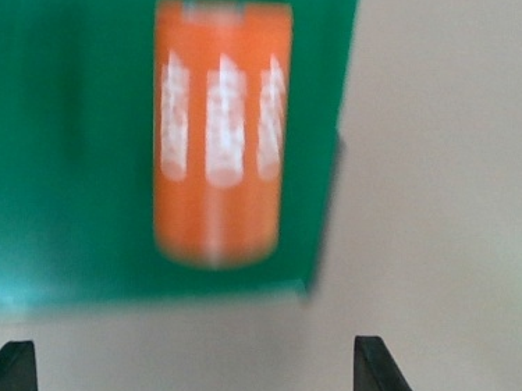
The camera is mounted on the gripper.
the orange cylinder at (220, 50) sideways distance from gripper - Right: 7 mm
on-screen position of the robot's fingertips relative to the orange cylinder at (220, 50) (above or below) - Below
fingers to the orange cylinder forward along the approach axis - 13 mm
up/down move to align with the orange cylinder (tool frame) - Up: 92 mm
